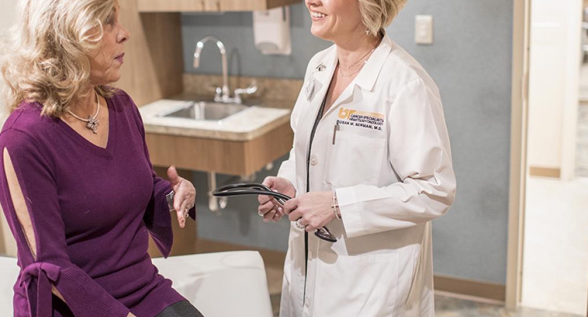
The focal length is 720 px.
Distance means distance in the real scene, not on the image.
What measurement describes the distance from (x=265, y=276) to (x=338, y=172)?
48cm

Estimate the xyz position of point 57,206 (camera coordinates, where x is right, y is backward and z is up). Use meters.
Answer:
(-0.48, -1.46, -0.10)

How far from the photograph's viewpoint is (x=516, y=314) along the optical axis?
3188mm

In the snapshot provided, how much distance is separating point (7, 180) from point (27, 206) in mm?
67

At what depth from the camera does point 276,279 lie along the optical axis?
357 cm

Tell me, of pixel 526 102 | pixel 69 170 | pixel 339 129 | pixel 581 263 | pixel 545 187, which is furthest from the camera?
pixel 545 187

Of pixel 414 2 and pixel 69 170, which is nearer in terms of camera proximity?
pixel 69 170

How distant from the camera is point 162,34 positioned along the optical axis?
352 cm

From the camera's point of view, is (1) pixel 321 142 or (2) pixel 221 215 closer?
(1) pixel 321 142

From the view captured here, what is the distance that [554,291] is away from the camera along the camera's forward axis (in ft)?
11.2

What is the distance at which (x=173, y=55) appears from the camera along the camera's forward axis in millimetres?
3617

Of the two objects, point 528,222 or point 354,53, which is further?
point 528,222

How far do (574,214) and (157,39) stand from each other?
267 cm

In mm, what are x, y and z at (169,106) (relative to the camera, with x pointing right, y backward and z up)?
(-601, -3463, 249)

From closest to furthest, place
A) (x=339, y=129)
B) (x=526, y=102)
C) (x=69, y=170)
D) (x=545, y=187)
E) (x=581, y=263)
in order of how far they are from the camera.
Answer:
(x=69, y=170) → (x=339, y=129) → (x=526, y=102) → (x=581, y=263) → (x=545, y=187)

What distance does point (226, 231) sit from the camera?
384 centimetres

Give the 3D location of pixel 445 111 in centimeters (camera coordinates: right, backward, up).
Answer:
(66, -316, 21)

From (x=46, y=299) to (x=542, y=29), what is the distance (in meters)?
3.94

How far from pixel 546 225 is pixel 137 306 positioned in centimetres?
314

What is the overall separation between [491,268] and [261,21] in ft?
5.04

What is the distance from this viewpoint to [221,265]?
2165 millimetres

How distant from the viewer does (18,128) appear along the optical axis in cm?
145

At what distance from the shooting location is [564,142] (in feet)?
15.7
